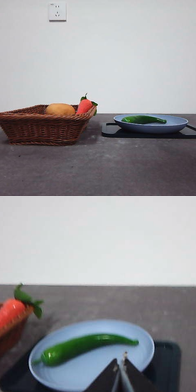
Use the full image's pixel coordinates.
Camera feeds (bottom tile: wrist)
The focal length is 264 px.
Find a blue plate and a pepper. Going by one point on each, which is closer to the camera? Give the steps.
Blue plate: at (75, 377), depth ≈ 40.6 cm
Pepper: at (87, 345), depth ≈ 45.7 cm
Depths: 40.6 < 45.7
Closer to the camera: blue plate
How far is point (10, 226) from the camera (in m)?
0.761
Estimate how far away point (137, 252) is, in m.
0.720
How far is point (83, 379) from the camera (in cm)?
39.9
